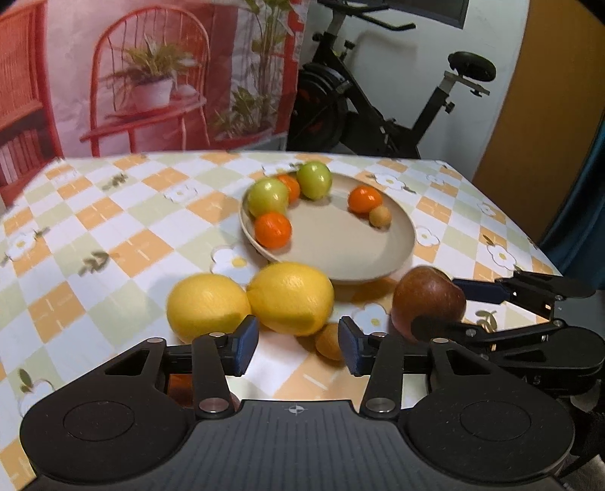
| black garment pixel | no black garment in view |
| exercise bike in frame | Y |
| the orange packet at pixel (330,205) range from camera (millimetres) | not in the image |
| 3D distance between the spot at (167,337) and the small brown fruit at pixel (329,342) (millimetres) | 125 |
